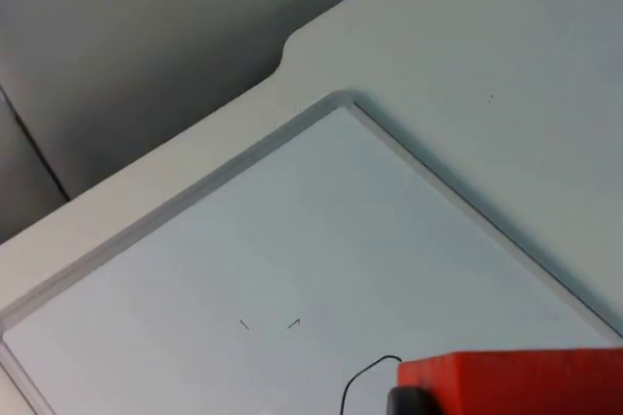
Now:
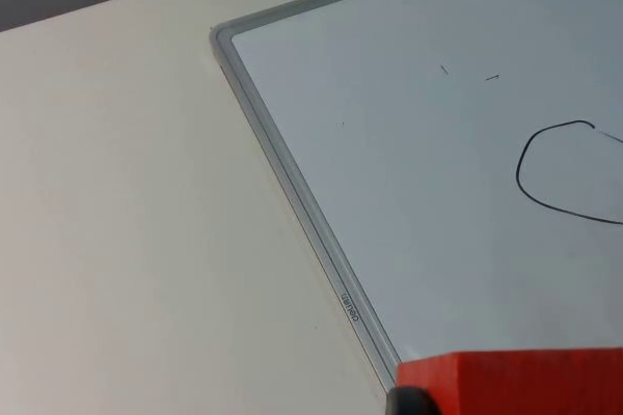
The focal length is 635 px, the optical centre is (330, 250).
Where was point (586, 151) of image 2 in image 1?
hidden
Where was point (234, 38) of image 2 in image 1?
[4, 336]
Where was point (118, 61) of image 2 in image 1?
out of view
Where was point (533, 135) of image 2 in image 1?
[348, 383]
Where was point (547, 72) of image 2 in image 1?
[346, 301]
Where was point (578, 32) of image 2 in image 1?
[367, 243]
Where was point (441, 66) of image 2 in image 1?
[241, 321]
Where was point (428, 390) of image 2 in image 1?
on the gripper
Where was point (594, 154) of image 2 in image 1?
hidden
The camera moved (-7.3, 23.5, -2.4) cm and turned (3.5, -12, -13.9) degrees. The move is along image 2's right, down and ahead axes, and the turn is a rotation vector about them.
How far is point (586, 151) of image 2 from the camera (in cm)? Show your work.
In image 1: hidden, so can't triangulate
Depth ~ 48.5 cm
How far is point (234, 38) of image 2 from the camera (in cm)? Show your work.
In image 1: (4, 336)
Lens distortion: small
With the camera's turn undone = (4, 336) rotated by (-3.5, 12, 13.9) degrees = (141, 307)
Shift in y = 307 - 38 = 269 px
Pixels from centre = 307 - 250 = 57 px
Depth = (focal length * move down - pixels from centre * move ahead) / shift = (635 * 23.5 - 57 * (-2.4)) / 269 = (14922.5 - (-136.8)) / 269 = 15059.3 / 269 = 56.0 cm
